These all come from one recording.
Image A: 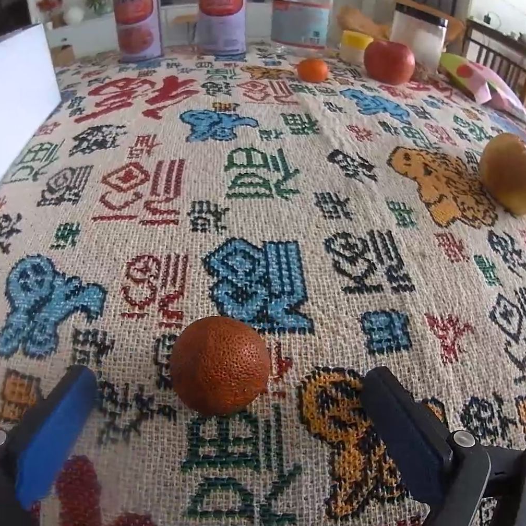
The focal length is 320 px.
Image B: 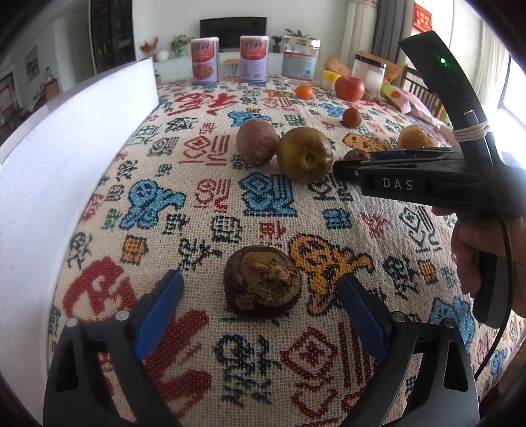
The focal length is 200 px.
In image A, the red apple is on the right.
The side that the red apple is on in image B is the right.
